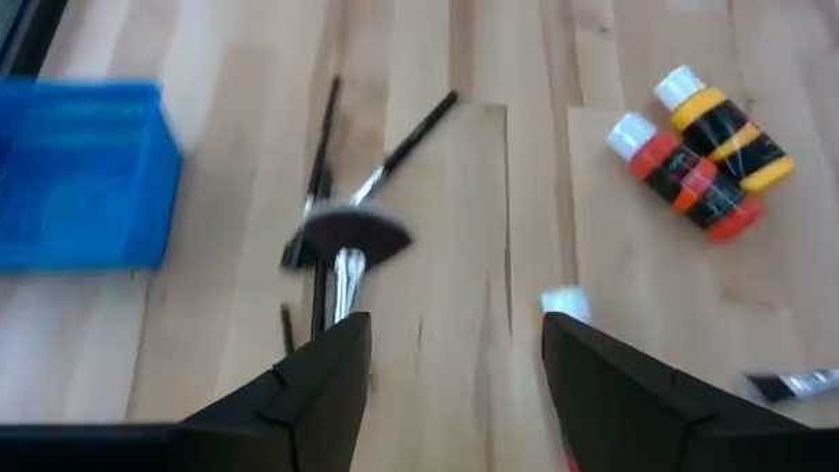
Q1. Tell the distance of the fingers tips to the blue basket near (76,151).
A1. ~0.335 m

